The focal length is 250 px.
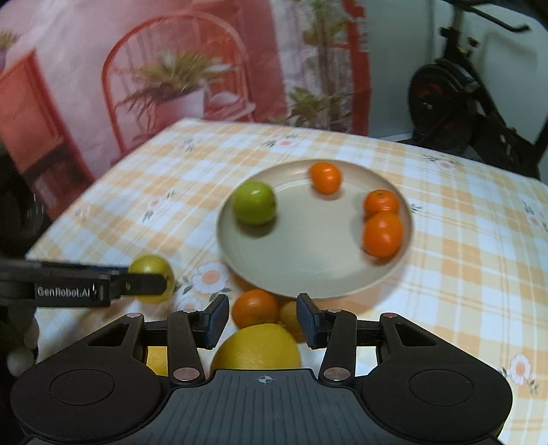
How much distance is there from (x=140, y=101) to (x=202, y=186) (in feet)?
1.390

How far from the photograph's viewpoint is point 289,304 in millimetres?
182

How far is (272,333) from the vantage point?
14.9cm

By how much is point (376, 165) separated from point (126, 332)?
35.5cm

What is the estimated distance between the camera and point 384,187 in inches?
10.15

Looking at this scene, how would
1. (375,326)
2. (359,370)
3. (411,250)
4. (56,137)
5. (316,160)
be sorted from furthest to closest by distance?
(56,137) → (316,160) → (411,250) → (359,370) → (375,326)

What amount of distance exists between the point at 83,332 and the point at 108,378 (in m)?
0.237

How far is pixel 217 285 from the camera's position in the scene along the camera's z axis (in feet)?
0.769

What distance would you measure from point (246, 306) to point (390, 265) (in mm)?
122

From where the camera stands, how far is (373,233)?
0.208m

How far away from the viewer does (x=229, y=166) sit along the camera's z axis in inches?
14.94

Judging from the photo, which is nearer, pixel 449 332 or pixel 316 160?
pixel 449 332

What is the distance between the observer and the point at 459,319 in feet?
0.529

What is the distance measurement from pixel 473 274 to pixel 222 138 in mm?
458

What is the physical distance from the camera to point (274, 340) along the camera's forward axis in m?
0.144

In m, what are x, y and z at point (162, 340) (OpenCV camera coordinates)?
(-0.037, 0.037, 0.084)

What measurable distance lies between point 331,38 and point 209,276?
2.790 feet

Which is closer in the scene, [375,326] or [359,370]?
[375,326]

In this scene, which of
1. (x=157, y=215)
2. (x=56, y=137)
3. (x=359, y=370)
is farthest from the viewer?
(x=56, y=137)

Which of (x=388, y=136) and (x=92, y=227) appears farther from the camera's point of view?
(x=388, y=136)

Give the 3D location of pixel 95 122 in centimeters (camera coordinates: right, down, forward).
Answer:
(-44.5, -31.3, 52.3)

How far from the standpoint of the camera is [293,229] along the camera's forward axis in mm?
261

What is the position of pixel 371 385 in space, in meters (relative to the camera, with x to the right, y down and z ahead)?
(0.026, 0.035, 0.050)
